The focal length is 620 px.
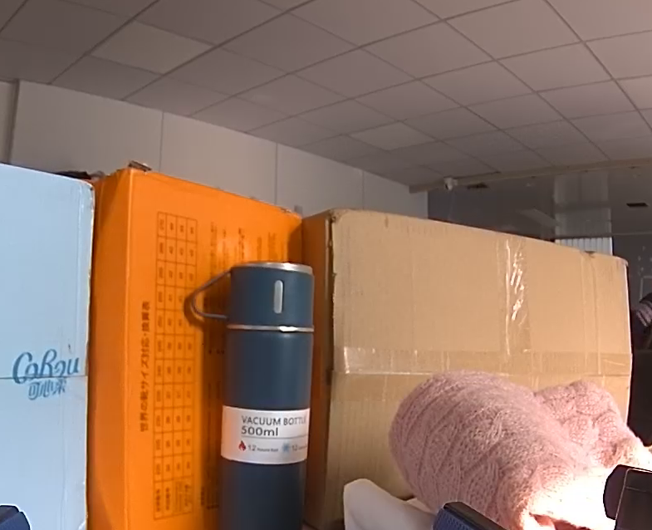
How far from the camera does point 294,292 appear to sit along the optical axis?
0.43 meters

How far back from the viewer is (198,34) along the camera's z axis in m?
3.36

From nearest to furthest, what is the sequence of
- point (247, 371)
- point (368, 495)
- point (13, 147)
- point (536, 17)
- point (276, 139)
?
point (368, 495)
point (247, 371)
point (536, 17)
point (13, 147)
point (276, 139)

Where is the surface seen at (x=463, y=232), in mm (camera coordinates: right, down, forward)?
(131, -33, 579)

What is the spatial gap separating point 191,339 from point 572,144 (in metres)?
5.04

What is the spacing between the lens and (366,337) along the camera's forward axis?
51.2 centimetres

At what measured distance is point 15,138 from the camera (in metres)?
3.69

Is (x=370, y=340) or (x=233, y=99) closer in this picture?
(x=370, y=340)

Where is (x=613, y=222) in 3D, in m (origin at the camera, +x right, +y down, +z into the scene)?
(3.149, -0.554, 6.279)

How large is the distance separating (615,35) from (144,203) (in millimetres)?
3417

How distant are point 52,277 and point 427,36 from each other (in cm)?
334.1

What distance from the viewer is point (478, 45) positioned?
134.64 inches

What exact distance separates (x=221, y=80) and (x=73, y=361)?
12.706 feet

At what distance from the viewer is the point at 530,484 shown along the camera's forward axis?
258 millimetres

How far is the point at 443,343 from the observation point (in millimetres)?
547

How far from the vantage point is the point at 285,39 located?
344.9 centimetres

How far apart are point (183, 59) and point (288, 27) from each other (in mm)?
764

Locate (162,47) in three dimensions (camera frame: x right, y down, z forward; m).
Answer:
(-0.935, -1.334, 3.494)

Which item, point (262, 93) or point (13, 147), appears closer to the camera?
point (13, 147)

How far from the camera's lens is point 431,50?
3541mm

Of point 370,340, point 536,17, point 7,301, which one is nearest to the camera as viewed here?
point 7,301

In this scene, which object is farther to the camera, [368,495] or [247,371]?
[247,371]

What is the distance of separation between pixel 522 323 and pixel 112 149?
13.358ft
